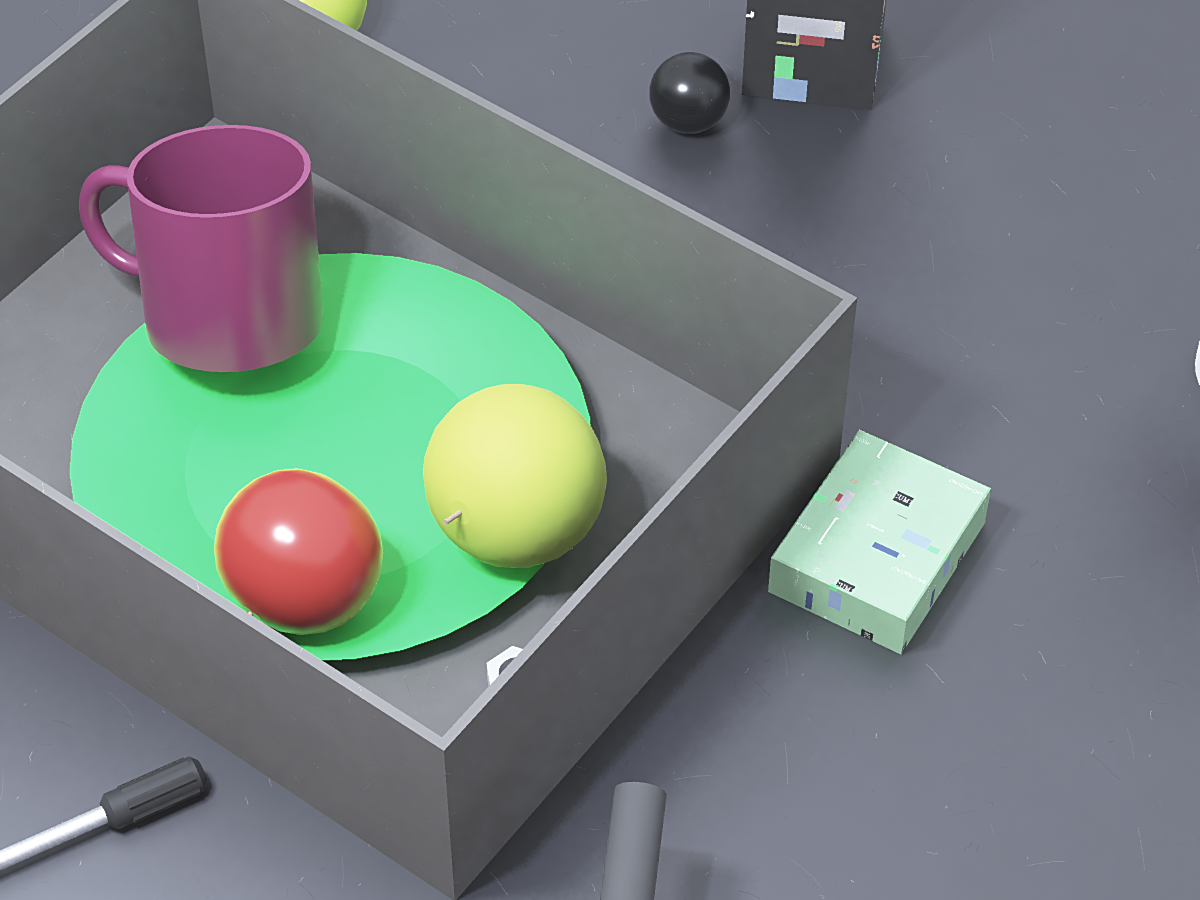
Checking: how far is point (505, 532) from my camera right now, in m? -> roughly 1.28 metres
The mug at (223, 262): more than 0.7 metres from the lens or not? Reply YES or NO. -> YES
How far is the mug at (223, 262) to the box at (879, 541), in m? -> roughly 0.33 metres
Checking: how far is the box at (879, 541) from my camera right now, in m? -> roughly 1.32 metres
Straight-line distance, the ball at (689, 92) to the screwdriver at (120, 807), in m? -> roughly 0.49 metres
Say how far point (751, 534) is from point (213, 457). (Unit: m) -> roughly 0.26 metres
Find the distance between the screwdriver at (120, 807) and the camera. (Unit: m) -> roughly 1.25 metres
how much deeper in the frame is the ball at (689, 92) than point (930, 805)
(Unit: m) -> roughly 0.23 metres
